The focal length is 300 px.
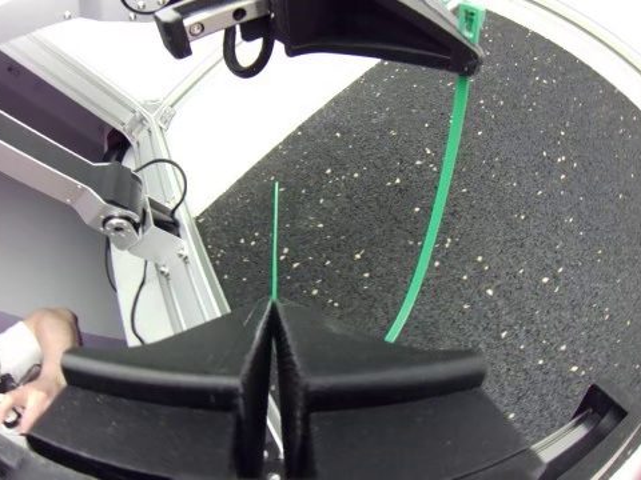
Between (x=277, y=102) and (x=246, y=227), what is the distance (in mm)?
227

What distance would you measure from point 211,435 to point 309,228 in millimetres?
311

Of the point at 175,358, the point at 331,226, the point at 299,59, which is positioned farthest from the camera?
the point at 299,59

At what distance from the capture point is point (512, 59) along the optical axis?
0.967 ft

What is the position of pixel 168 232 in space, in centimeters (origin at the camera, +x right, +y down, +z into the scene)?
(-20.0, -0.8, 36.7)

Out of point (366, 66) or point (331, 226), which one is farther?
point (366, 66)

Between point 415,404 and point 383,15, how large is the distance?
0.125 metres

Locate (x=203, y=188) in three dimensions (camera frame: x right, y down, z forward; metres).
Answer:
(-0.186, -0.082, 0.455)

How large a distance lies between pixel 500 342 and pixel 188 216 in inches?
16.72

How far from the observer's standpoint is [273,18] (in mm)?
109

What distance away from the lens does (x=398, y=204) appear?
30.8cm

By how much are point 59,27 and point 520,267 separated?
840mm

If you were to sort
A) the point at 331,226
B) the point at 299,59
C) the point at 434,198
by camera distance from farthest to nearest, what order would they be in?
the point at 299,59 → the point at 331,226 → the point at 434,198

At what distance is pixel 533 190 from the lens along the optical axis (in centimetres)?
25.0

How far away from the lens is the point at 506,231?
9.94 inches

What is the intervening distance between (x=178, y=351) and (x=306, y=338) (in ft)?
0.094

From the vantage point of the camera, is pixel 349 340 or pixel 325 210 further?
pixel 325 210

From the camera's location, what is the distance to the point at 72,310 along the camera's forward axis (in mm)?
1015

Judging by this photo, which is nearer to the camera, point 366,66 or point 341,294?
point 341,294

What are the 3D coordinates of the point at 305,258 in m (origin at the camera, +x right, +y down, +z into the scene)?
(-0.017, 0.020, 0.332)

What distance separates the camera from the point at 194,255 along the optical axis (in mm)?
368

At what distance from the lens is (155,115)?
571 mm

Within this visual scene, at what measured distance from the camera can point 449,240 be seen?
275mm
